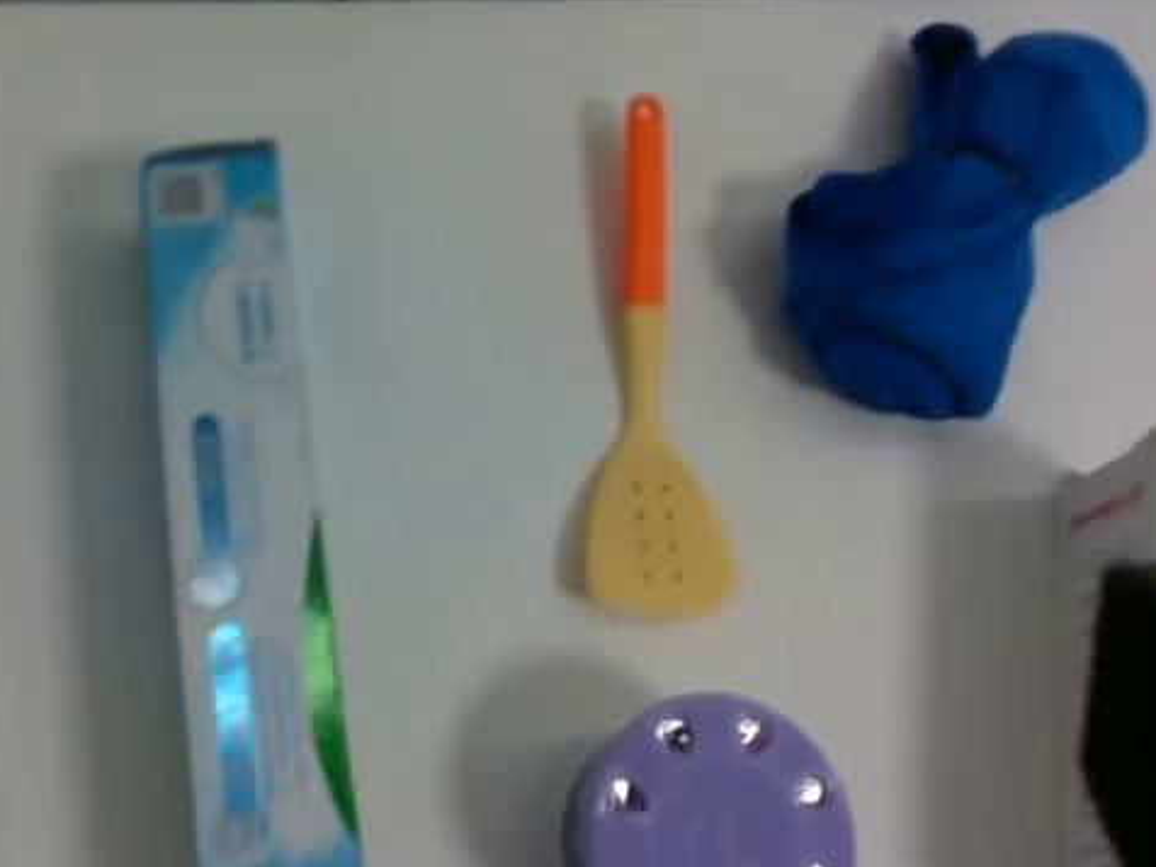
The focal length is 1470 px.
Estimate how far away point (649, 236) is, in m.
0.510
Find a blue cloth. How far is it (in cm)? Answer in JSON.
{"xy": [909, 251], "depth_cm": 47.7}
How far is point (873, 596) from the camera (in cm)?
48.7
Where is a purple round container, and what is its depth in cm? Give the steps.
Pixel: (710, 783)
Opposite edges: (576, 780), (839, 780)
Span in the image = 839 - 576 = 263 px
Real span ≈ 7.3 cm
Depth = focal length * real span / span in the image = 1470 * 7.3 / 263 = 40.8 cm
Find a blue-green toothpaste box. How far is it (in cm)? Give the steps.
Pixel: (246, 540)
Opposite edges: (168, 519), (313, 503)
Span in the image = sqrt((313 - 168)^2 + (519 - 503)^2) = 146 px
Real span ≈ 4.0 cm
Depth = focal length * real span / span in the image = 1470 * 4.0 / 146 = 40.3 cm
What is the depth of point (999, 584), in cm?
49.6
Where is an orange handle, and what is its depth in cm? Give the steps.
Pixel: (644, 115)
Opposite edges: (646, 95), (646, 304)
Span in the image = 304 - 95 = 209 px
Real span ≈ 7.6 cm
Depth = focal length * real span / span in the image = 1470 * 7.6 / 209 = 53.5 cm
